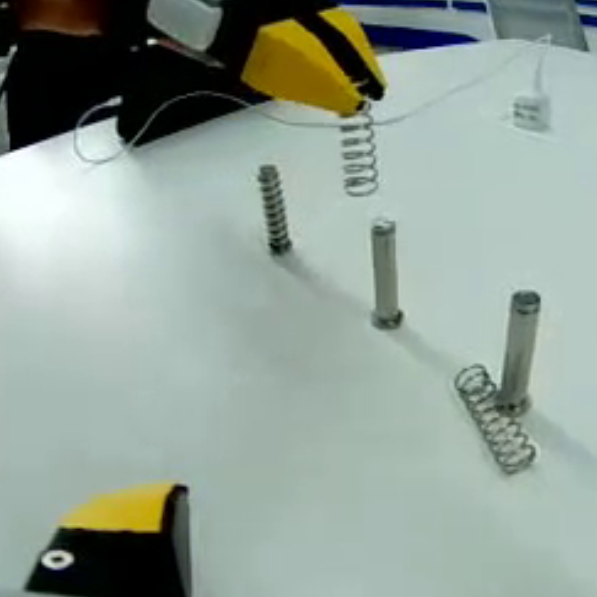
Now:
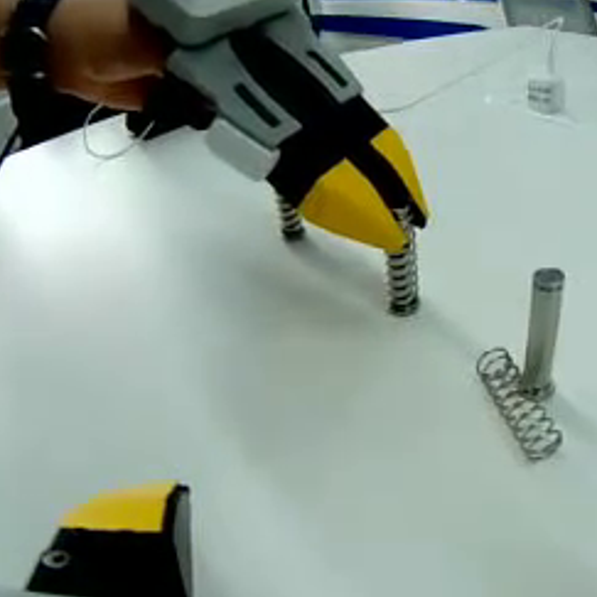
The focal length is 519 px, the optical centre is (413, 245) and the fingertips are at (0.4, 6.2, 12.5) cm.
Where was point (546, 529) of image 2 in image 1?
[522, 540]
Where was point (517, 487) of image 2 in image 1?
[494, 500]
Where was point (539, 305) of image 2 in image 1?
[516, 326]
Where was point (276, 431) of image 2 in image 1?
[263, 438]
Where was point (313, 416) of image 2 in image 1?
[298, 425]
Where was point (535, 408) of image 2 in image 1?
[511, 423]
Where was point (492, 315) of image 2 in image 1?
[469, 336]
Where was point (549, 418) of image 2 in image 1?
[523, 434]
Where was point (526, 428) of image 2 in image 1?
[502, 443]
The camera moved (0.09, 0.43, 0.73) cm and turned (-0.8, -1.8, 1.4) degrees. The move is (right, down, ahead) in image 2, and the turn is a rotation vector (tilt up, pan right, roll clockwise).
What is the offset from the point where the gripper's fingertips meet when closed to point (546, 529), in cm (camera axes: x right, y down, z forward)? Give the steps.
Same point in image 1: (522, 540)
Lens distortion: too large to triangulate
Estimated depth ≈ 15.1 cm
Right of the camera ≈ 4.5 cm
Down from the camera ≈ 9.5 cm
From the fingertips = (right, down, depth) - fingertips = (4.5, 9.5, 15.1) - (0.4, 6.2, 12.5) = (4.1, 3.3, 2.6) cm
Between the fingers? no
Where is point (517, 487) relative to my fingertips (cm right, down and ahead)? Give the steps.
Same point in image 1: (494, 500)
Lens distortion: too large to triangulate
Estimated depth ≈ 16.7 cm
Right of the camera ≈ 3.7 cm
Down from the camera ≈ 8.6 cm
From the fingertips = (right, down, depth) - fingertips = (3.7, 8.6, 16.7) - (0.4, 6.2, 12.5) = (3.3, 2.4, 4.2) cm
Between the fingers? no
